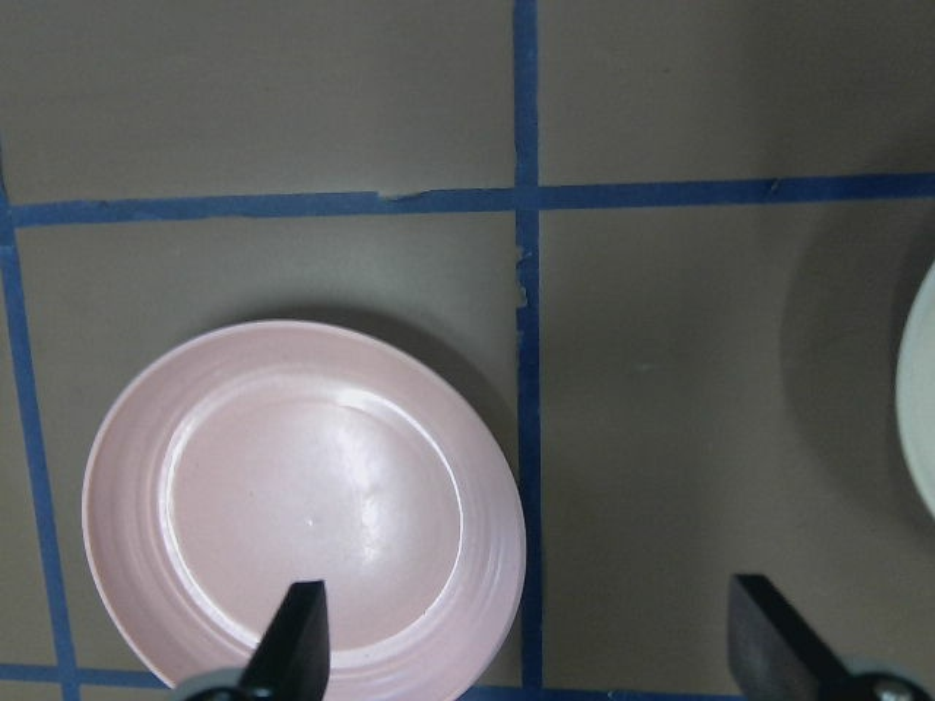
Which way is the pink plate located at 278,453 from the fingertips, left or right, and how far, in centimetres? 10.5 cm to the left.
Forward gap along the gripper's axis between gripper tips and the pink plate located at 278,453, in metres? About 0.159 m.
